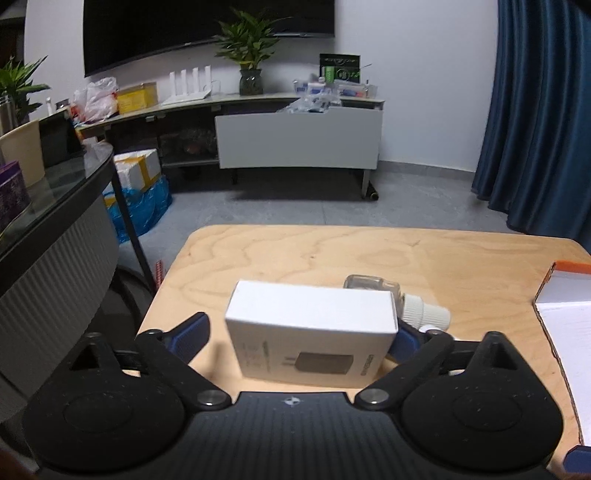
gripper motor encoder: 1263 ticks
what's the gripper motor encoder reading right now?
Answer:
1263 ticks
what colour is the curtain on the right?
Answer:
the curtain is dark blue.
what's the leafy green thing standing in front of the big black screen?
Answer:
it's a potted plant.
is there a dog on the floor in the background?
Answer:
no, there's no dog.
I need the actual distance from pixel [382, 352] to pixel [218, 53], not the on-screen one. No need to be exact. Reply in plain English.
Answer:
48 inches
